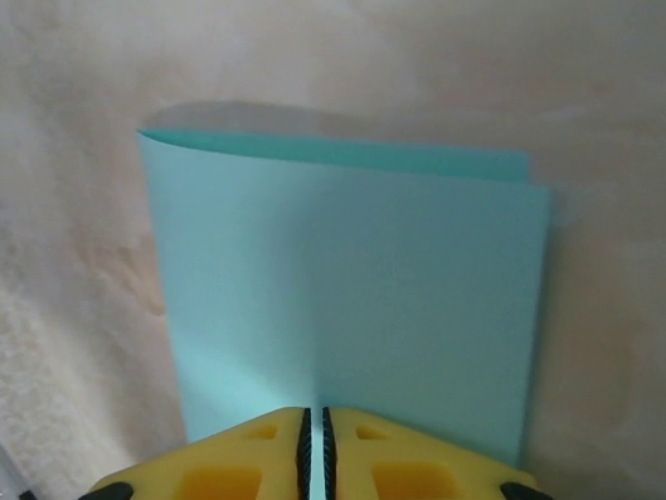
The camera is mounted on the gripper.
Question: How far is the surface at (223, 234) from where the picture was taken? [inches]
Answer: Roughly 4.2 in.

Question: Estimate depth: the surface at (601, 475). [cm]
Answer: Depth: 6.8 cm.

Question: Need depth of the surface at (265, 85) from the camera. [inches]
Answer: Somewhere near 3.4 in.

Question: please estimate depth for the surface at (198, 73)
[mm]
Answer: The surface at (198, 73) sits about 98 mm away.

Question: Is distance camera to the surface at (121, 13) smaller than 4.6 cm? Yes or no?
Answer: no

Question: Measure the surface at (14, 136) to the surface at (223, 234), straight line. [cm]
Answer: I get 13.2 cm.

